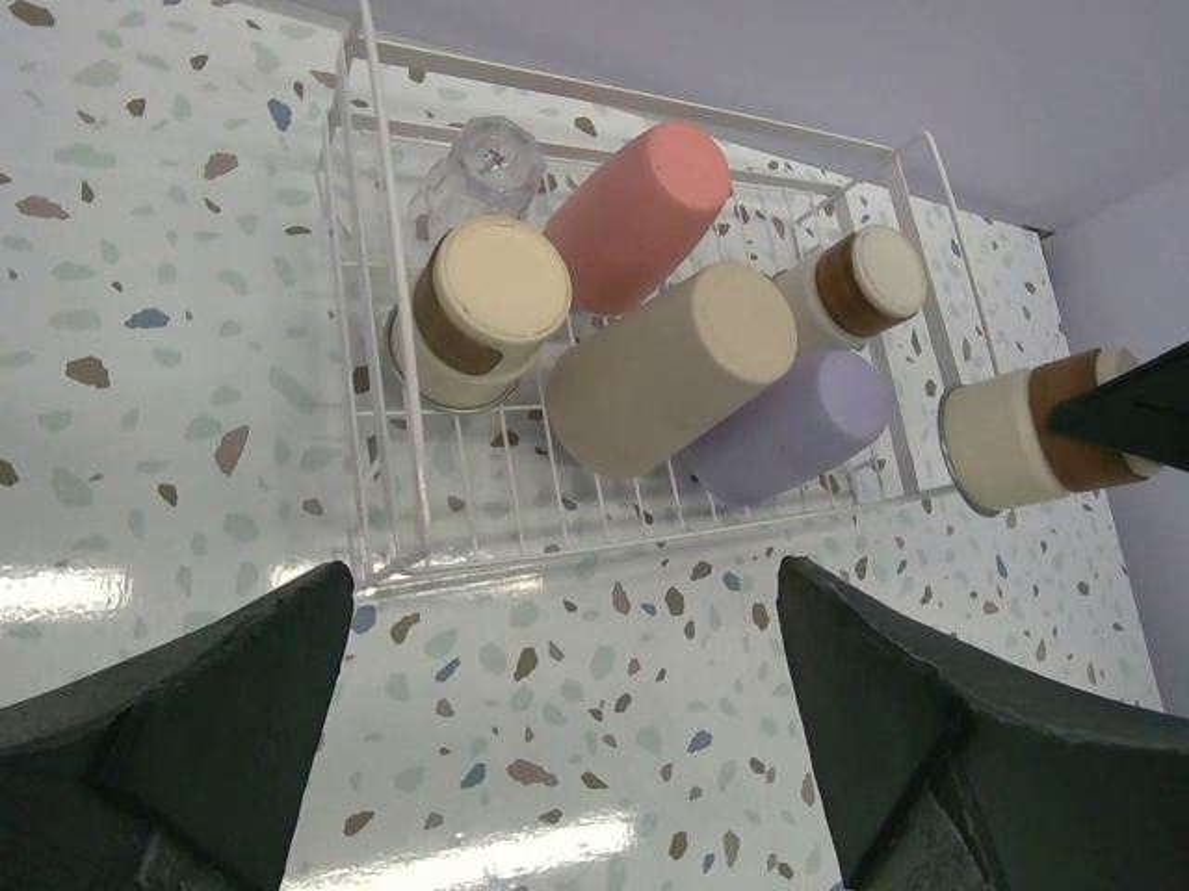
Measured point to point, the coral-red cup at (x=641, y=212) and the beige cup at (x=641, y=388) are 0.094 m apart.
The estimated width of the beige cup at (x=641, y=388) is 0.067 m.
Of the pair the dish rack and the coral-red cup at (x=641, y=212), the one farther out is the dish rack.
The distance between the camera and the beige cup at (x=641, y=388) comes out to 0.350 m.
